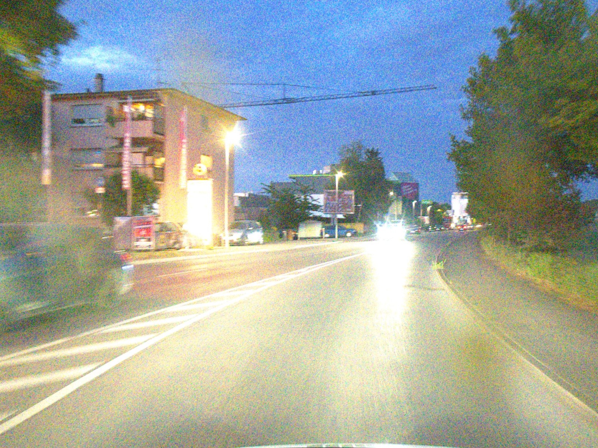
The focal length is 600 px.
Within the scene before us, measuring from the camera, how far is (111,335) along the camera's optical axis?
313 inches

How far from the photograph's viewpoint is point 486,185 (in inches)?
1374

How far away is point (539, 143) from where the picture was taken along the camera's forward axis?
22328 mm

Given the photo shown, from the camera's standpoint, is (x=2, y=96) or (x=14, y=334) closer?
(x=14, y=334)

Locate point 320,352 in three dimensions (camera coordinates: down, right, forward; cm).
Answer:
(141, 25, 694)

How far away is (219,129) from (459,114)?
28094mm

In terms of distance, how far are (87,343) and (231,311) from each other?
2.94m

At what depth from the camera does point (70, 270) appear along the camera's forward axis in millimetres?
9347

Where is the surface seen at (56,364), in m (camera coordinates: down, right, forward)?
(1.37, -2.48, 6.30)

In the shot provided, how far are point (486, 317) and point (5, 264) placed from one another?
22.2 ft

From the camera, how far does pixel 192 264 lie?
21.1 metres

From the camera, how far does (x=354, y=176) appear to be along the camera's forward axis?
72.1 m

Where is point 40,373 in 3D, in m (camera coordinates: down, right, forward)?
(1.38, -2.48, 5.92)

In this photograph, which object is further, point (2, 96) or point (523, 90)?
point (2, 96)

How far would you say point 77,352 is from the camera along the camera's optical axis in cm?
681

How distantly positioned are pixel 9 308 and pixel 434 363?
553 cm

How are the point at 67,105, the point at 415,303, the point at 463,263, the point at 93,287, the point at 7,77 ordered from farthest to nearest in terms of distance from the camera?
the point at 67,105 → the point at 463,263 → the point at 7,77 → the point at 415,303 → the point at 93,287

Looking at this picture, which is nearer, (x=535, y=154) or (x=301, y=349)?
(x=301, y=349)

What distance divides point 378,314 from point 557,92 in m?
5.89

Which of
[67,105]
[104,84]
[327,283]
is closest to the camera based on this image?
[327,283]

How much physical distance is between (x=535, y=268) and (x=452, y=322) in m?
5.89

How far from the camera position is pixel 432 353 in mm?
6978

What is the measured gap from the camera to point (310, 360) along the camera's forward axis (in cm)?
655
